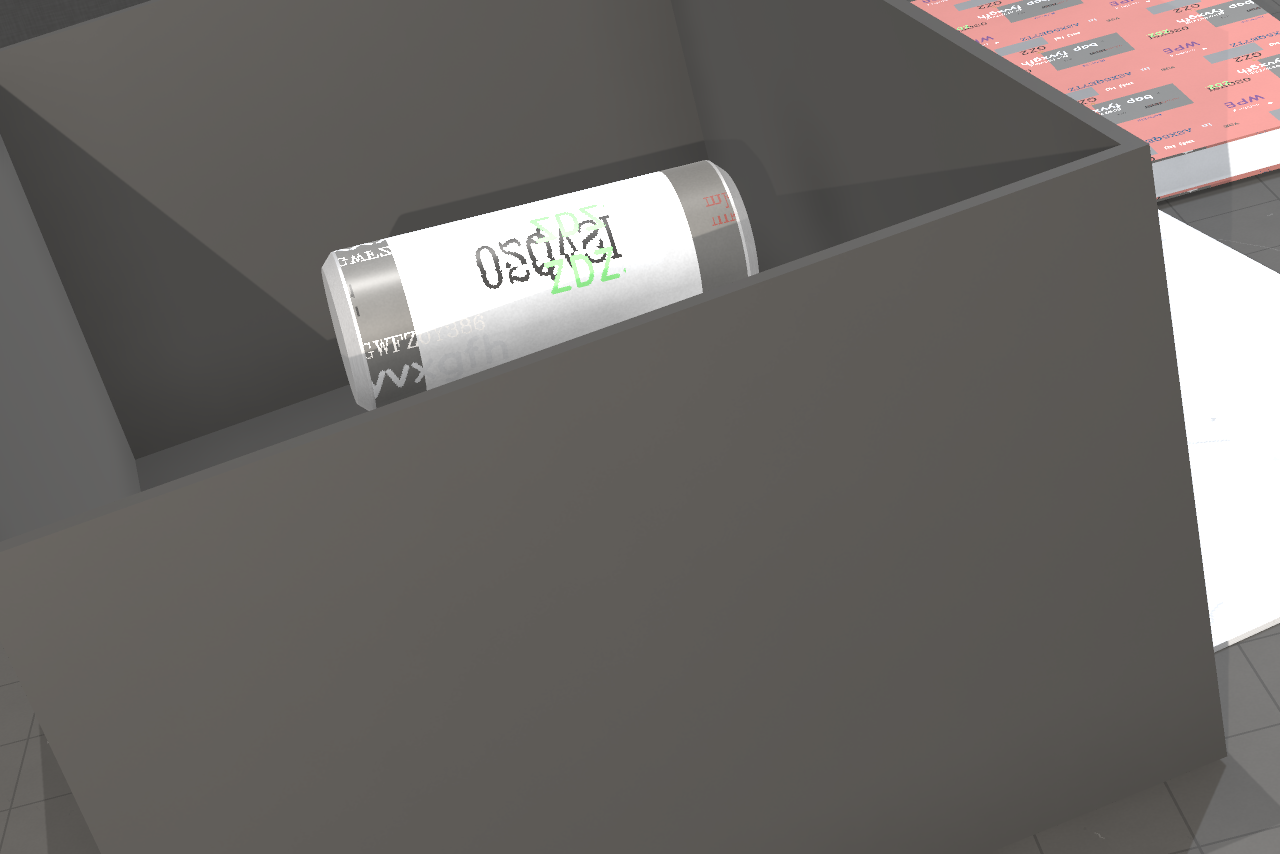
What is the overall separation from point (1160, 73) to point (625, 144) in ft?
0.752

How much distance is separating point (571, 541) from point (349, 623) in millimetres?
50

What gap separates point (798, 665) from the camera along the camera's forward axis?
1.574ft

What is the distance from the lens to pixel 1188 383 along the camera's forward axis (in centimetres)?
68.8

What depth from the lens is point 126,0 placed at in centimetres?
416.4

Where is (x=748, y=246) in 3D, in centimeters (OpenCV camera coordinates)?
(3.5, -5.7, 66.7)

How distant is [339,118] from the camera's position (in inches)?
30.87

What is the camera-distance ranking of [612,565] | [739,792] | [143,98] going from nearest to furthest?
[612,565] → [739,792] → [143,98]

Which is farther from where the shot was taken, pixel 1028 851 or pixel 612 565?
pixel 1028 851

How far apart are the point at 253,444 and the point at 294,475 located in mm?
389

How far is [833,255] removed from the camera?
17.27 inches

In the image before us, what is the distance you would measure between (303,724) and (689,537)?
3.63 inches

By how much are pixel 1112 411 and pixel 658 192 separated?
0.229m

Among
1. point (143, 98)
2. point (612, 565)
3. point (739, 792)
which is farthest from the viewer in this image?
point (143, 98)

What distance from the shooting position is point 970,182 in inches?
21.72

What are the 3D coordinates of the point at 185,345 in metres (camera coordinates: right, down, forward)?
(-0.174, -0.031, 0.804)

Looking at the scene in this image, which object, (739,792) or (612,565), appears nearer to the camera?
(612,565)

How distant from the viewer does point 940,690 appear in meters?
0.495

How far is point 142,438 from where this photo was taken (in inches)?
32.06

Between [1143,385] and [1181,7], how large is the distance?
1.641 ft

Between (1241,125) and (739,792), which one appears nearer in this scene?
(739,792)

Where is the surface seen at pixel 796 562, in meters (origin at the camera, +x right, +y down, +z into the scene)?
(0.035, 0.030, 0.468)

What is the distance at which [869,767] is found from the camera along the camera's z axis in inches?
19.62
